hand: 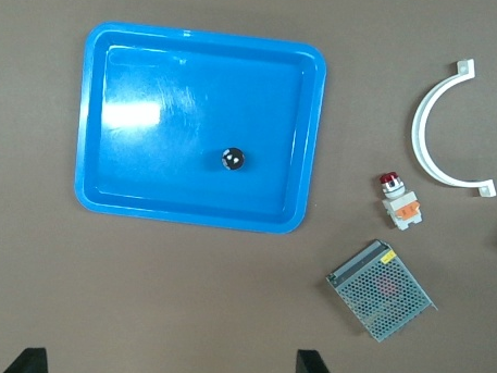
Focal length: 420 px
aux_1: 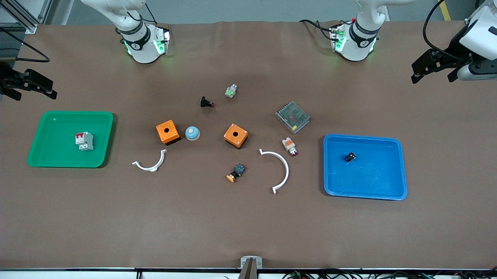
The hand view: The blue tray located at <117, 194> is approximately 33.3 centimeters in width.
